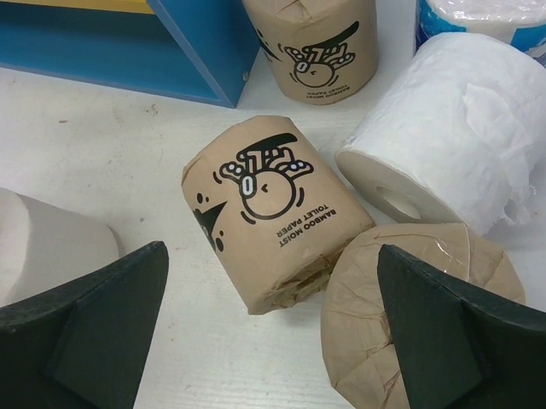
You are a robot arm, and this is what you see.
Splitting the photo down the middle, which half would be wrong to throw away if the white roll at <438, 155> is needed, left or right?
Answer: right
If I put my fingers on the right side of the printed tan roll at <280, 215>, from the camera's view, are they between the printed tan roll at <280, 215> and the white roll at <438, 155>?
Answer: yes
